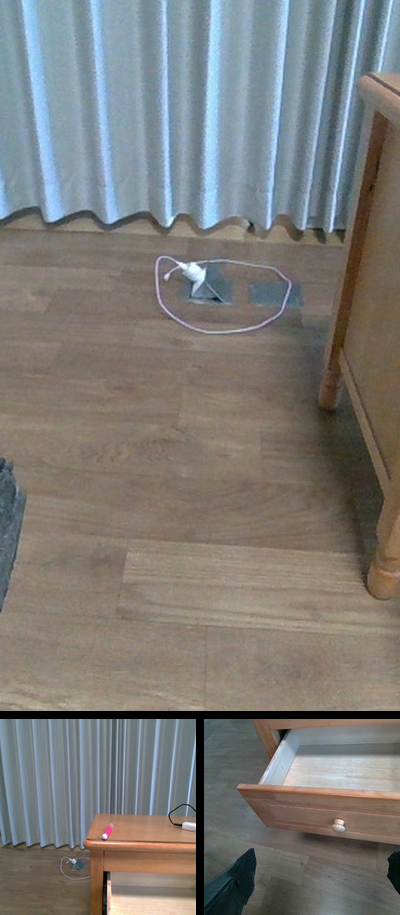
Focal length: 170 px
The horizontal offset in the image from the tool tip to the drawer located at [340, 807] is 0.044 m right.
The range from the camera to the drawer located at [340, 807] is 0.264 m.
